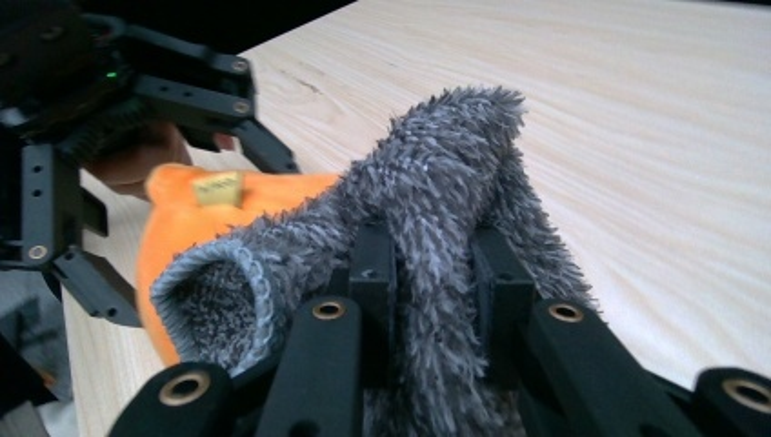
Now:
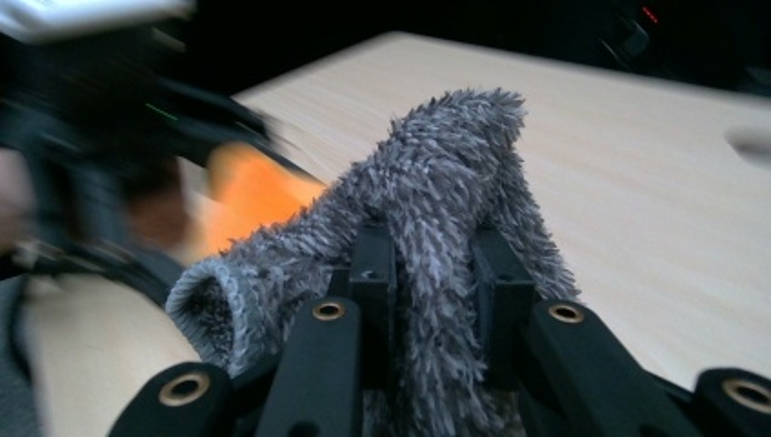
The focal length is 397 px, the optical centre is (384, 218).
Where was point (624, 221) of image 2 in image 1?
[682, 161]
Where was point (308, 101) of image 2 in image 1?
[327, 41]
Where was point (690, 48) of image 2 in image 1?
out of view
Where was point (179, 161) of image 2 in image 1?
moved
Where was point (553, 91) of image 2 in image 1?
[602, 20]
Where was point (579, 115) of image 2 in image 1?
[631, 45]
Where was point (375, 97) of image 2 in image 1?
[399, 34]
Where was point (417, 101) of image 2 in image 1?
[445, 36]
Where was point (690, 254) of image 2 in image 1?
out of view
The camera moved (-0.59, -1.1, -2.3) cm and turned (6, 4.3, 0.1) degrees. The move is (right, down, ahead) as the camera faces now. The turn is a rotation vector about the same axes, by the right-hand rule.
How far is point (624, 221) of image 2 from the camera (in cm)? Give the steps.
Same point in image 1: (682, 161)
Lens distortion: small
With the camera's turn undone = (682, 161) rotated by (-6, -4.3, -0.1) degrees = (635, 204)
Shift in y = 204 - 221 = -17 px
Pixels from centre = 204 - 218 = -14 px
Depth = (focal length * move down - pixels from centre * move ahead) / shift = (397 * (-1.1) - (-14) * (-2.3)) / (-17) = (-436.7 - 32.2) / (-17) = -468.9 / (-17) = 27.6 cm
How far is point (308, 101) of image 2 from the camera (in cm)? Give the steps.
Same point in image 1: (327, 41)
Lens distortion: small
With the camera's turn undone = (327, 41) rotated by (-6, -4.3, -0.1) degrees = (299, 87)
Shift in y = 87 - 101 = -14 px
Pixels from centre = 87 - 218 = -131 px
Depth = (focal length * move down - pixels from centre * move ahead) / shift = (397 * (-1.1) - (-131) * (-2.3)) / (-14) = (-436.7 - 301.3) / (-14) = -738 / (-14) = 52.7 cm
